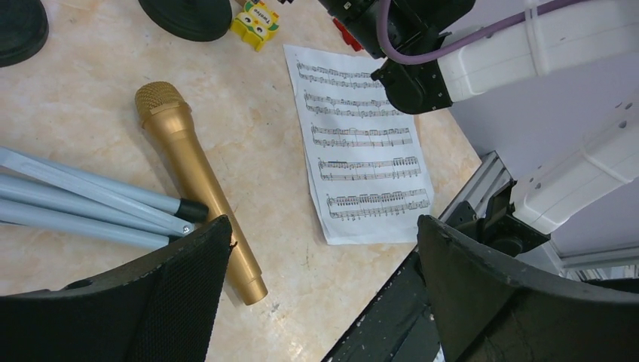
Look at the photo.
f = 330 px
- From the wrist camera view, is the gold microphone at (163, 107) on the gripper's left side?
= Yep.
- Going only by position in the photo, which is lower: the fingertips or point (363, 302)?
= Point (363, 302).
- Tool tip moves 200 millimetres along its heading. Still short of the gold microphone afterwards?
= Nope.
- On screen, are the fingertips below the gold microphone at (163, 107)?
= Yep.
